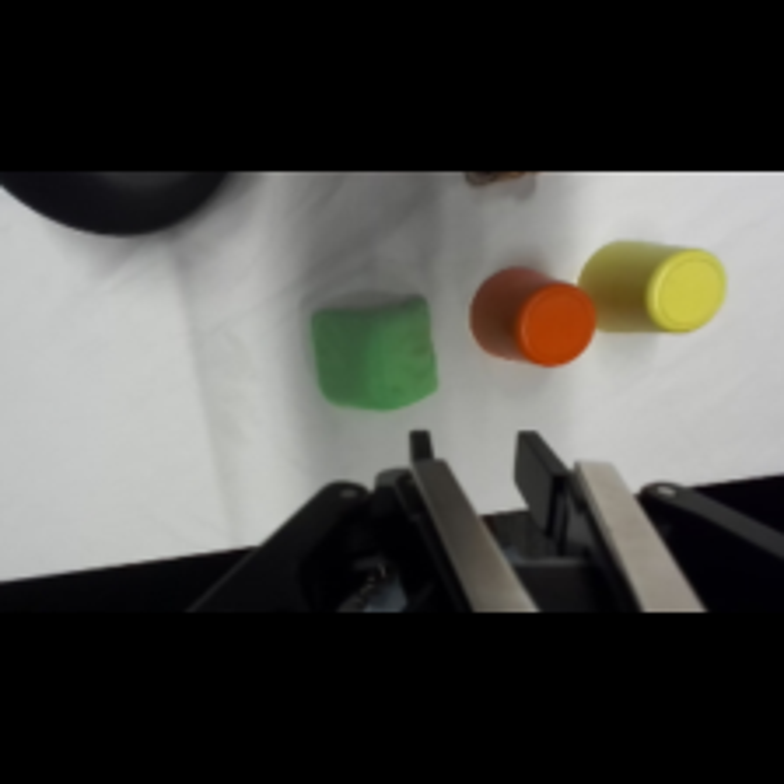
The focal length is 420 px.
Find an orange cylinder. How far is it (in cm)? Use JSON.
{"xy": [519, 313], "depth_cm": 29.3}
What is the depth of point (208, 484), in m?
0.386
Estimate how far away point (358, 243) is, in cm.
34.4
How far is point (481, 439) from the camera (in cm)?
40.3
